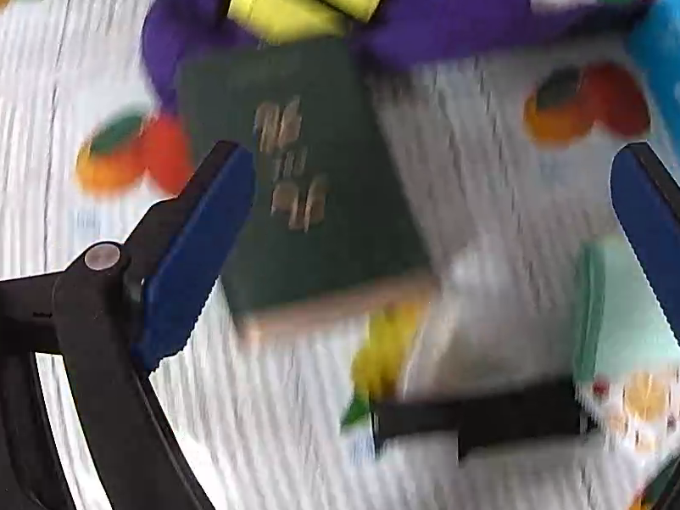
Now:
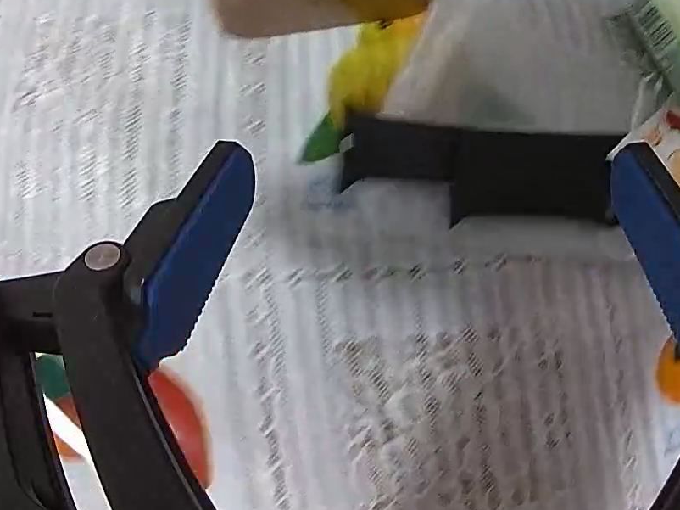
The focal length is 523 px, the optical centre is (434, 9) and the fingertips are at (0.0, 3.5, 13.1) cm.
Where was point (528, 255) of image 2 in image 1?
[525, 467]
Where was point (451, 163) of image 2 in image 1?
[456, 416]
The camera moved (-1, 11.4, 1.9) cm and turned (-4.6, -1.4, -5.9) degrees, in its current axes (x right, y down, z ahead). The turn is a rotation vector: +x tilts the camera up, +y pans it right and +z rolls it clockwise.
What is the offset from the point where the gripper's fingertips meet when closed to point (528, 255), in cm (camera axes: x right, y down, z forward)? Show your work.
Match in image 1: (525, 467)
Lens distortion: too large to triangulate
Estimated depth ≈ 16.8 cm
Right of the camera ≈ 3.3 cm
Down from the camera ≈ 8.7 cm
From the fingertips = (right, down, depth) − fingertips = (3.3, 8.7, 16.8) − (0.0, 3.5, 13.1) = (3.3, 5.2, 3.7) cm
Between the fingers? no
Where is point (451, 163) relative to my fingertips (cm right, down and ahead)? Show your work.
Match in image 1: (456, 416)
Lens distortion: too large to triangulate
Estimated depth ≈ 17.0 cm
Right of the camera ≈ 0.6 cm
Down from the camera ≈ 5.2 cm
From the fingertips = (right, down, depth) − fingertips = (0.6, 5.2, 17.0) − (0.0, 3.5, 13.1) = (0.6, 1.7, 3.9) cm
Between the fingers? no
